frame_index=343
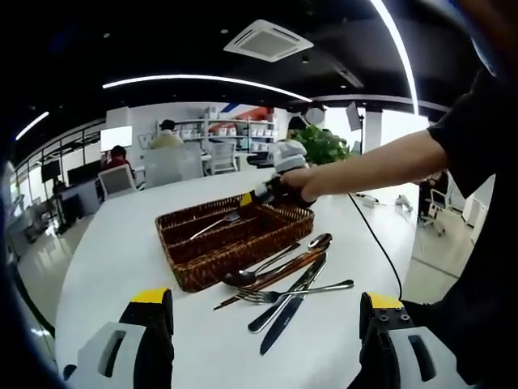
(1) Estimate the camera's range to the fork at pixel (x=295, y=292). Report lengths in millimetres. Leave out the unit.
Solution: 241
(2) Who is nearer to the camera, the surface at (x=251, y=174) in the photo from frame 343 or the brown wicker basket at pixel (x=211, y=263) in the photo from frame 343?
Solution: brown wicker basket at pixel (x=211, y=263) in the photo from frame 343
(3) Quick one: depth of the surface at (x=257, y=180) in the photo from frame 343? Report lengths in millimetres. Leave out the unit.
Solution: 954
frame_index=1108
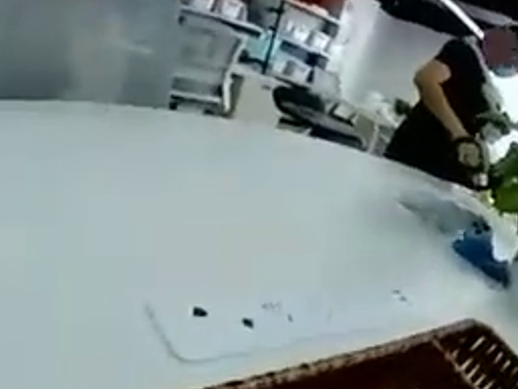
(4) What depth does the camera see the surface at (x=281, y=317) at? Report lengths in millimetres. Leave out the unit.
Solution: 290
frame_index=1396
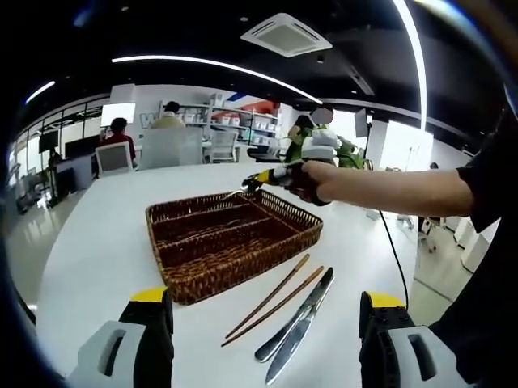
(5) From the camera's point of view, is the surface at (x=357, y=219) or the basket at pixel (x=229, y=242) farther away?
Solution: surface at (x=357, y=219)
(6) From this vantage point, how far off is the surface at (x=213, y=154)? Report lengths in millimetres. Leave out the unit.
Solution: 2625
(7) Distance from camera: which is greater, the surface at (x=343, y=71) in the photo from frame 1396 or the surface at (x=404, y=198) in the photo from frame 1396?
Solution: surface at (x=343, y=71) in the photo from frame 1396
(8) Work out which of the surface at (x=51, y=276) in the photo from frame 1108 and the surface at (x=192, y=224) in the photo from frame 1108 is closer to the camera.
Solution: surface at (x=51, y=276) in the photo from frame 1108
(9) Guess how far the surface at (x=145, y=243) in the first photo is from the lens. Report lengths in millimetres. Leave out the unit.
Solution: 338
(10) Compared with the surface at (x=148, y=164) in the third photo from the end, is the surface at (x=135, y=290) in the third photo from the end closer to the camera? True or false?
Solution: true
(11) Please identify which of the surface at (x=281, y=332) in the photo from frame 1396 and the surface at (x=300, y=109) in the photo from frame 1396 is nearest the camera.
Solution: surface at (x=281, y=332) in the photo from frame 1396
